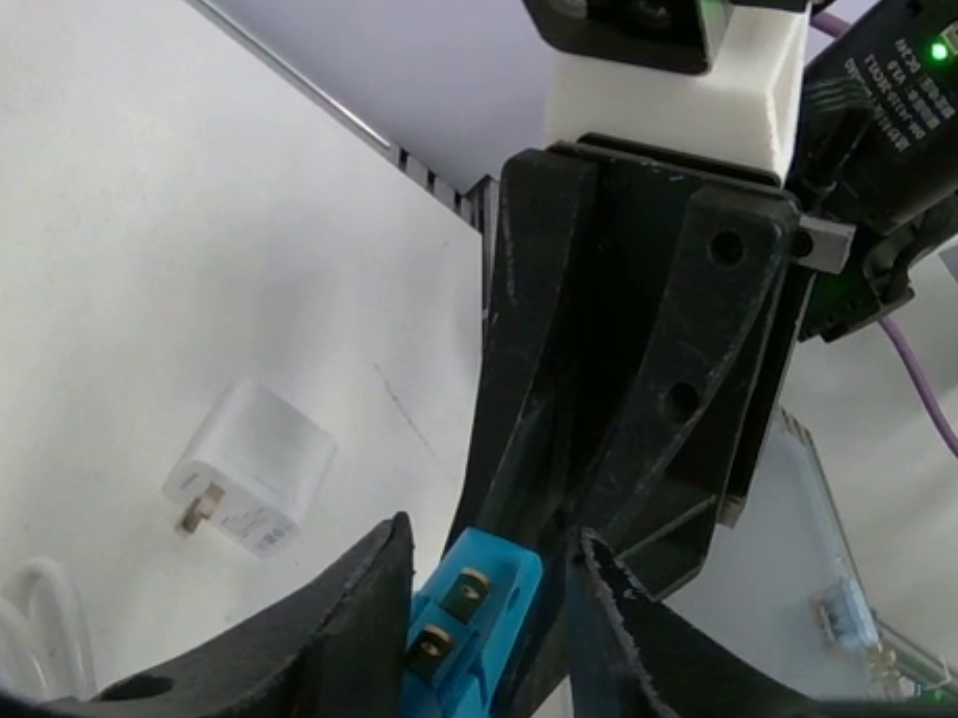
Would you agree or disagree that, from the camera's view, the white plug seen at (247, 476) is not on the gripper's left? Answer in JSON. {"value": "disagree"}
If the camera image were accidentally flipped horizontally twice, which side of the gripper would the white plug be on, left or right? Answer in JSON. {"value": "left"}
